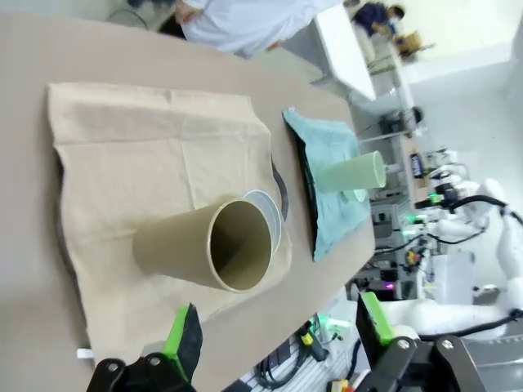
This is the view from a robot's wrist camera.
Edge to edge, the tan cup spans 7.6 centimetres.
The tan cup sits 23.4 centimetres from the camera.
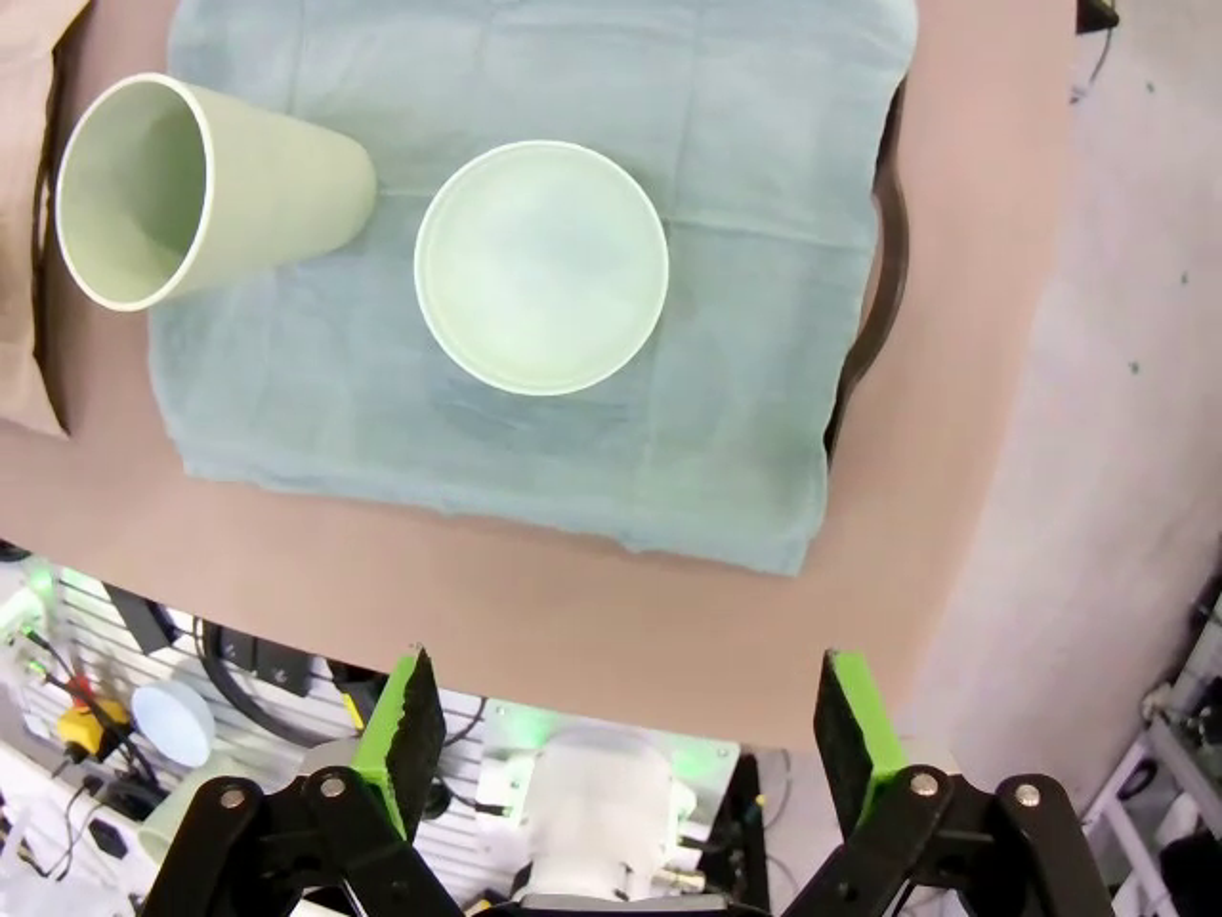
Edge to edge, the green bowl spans 11.7 centimetres.
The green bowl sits 33.1 centimetres from the camera.
